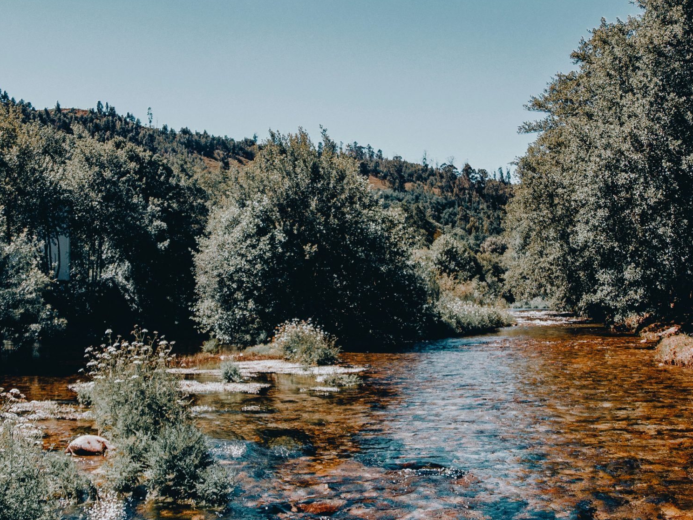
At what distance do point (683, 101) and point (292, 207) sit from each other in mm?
19877

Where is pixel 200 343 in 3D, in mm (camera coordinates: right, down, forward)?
(-8764, 4971, 33820)

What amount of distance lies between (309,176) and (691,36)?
64.4ft

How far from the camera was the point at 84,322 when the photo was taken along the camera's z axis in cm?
4090

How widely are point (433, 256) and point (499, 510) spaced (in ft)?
138

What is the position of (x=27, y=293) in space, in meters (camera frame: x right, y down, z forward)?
(-15.62, 1.65, 27.68)

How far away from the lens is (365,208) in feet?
115

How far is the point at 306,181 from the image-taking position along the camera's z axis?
33.0m

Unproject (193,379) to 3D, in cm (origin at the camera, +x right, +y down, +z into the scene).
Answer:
(-481, 377, 1779)

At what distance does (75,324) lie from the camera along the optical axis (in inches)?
1564

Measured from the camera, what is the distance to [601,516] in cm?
678

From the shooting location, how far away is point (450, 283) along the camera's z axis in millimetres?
51862

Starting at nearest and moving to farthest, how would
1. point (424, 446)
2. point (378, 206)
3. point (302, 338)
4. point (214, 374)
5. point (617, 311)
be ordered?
point (424, 446) → point (214, 374) → point (302, 338) → point (617, 311) → point (378, 206)

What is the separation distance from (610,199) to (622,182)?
1.05 metres

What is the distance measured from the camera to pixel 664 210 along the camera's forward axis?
74.7ft

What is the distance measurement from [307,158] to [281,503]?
90.1ft

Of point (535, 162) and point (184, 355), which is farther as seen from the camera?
point (535, 162)

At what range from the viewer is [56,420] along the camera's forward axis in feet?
39.0

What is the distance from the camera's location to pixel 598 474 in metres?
8.32

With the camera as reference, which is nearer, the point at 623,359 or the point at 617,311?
the point at 623,359

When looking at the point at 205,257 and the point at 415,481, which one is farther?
the point at 205,257

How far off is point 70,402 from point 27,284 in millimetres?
16513

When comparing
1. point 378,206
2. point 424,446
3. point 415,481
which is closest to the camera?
point 415,481
